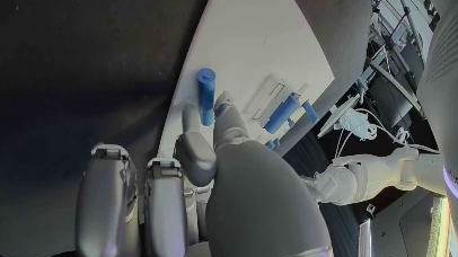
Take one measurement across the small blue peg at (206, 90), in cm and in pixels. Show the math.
Physical span ≈ 4.4 cm
Edge pixels: (206, 68), (206, 125)
Span in the image = 125 - 68 = 57 px
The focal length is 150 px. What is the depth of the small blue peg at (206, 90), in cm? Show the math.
Distance = focal length * physical span / span in the image = 150 * 4.4 / 57 = 11.6 cm
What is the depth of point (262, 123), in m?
0.22
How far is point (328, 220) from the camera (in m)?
1.49
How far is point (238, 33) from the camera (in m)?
0.10
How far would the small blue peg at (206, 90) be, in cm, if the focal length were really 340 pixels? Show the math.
Distance = focal length * physical span / span in the image = 340 * 4.4 / 57 = 26.2 cm
